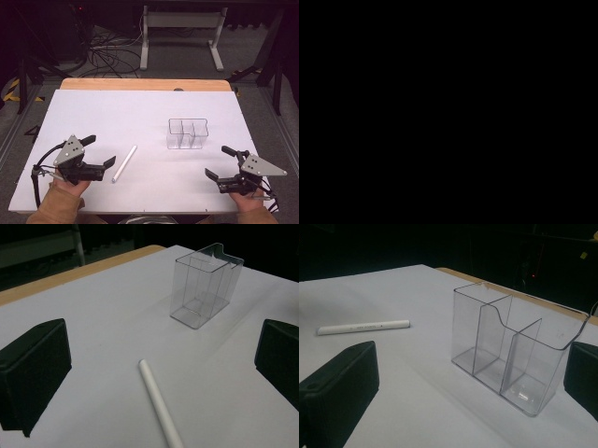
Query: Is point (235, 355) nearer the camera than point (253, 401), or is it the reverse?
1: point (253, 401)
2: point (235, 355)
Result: 1
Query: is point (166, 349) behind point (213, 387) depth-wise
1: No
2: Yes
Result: 2
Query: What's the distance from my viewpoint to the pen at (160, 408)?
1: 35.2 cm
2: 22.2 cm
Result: 2
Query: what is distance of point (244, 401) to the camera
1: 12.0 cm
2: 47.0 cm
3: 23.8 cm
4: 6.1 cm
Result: 3
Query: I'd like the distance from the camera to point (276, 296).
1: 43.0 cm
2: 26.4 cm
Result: 1
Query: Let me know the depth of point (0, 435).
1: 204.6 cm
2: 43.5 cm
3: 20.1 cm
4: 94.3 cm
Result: 3
